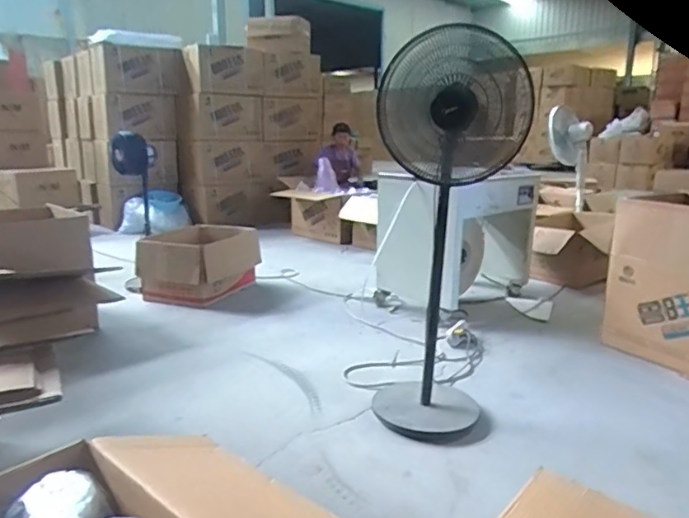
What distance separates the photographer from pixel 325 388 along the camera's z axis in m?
1.933

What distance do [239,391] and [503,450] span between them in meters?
0.858

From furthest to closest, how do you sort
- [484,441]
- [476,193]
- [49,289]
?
[476,193]
[484,441]
[49,289]

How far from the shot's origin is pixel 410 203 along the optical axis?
2581 mm

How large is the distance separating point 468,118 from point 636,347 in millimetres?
1365

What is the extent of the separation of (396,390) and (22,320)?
116.6cm

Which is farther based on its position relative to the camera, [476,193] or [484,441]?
[476,193]

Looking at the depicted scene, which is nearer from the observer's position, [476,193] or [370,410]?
[370,410]

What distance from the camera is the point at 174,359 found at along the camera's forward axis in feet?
6.767

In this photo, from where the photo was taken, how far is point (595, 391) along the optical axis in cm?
206.4

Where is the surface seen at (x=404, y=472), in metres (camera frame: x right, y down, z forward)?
(0.165, 0.589, 1.510)

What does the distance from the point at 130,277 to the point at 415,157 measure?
5.568 ft

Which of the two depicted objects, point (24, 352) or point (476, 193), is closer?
point (24, 352)

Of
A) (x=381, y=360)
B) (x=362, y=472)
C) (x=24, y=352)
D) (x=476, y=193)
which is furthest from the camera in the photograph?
(x=476, y=193)

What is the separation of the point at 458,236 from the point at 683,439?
1.144 meters

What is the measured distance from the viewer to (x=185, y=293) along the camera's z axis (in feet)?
8.426

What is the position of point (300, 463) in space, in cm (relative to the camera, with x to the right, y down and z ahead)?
(-12.2, 56.9, 151.7)

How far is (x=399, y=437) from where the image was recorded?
1.667m

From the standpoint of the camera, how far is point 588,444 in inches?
67.52

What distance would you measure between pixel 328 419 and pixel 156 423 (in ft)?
1.711

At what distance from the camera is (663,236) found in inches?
87.55

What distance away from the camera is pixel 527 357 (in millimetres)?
2341

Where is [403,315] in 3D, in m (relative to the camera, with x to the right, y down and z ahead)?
(0.295, 0.282, 2.732)
